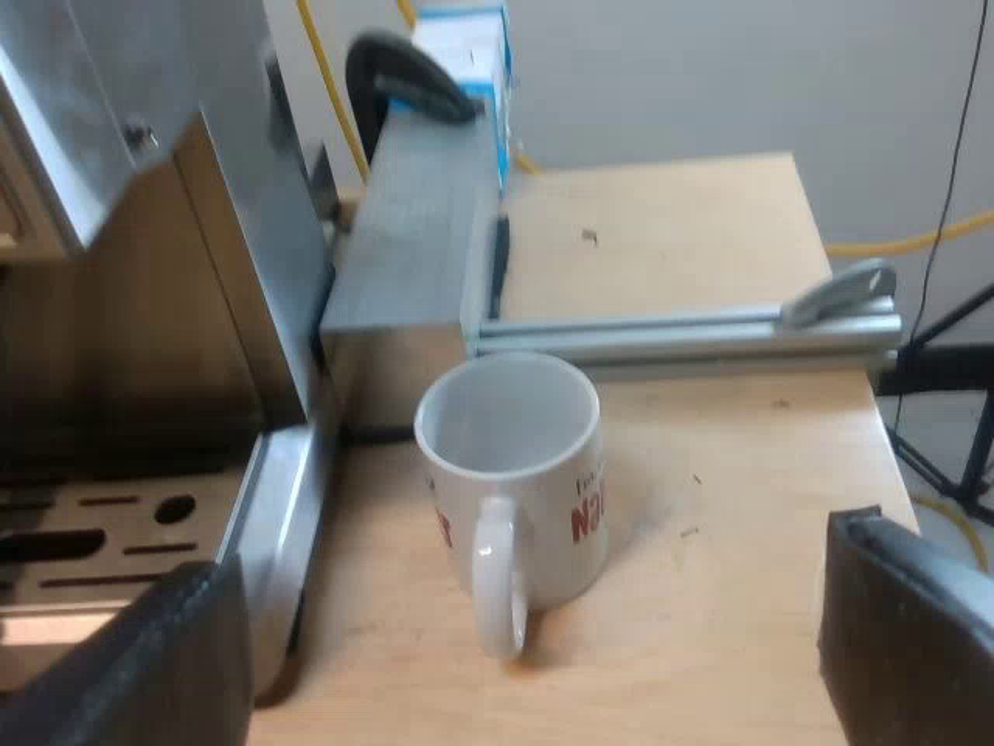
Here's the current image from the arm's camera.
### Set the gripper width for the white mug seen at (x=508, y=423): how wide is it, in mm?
I'd put it at 72 mm.

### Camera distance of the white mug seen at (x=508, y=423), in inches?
Somewhere near 17.9 in.

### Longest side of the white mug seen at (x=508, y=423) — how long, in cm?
Estimated 11.6 cm.

